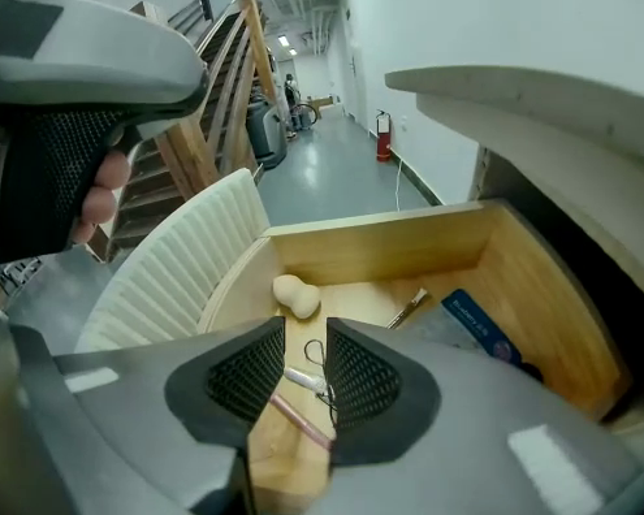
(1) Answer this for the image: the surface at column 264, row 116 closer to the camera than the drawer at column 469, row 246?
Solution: Nope.
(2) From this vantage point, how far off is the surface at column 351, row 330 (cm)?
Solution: Approx. 9.7 cm.
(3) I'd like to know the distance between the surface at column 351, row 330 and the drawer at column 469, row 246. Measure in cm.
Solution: Approx. 20.0 cm.
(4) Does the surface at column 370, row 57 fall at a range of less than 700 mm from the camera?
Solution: Nope.
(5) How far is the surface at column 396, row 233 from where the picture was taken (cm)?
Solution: Approx. 20.0 cm.
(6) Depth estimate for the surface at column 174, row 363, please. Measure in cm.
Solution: Approx. 5.8 cm.
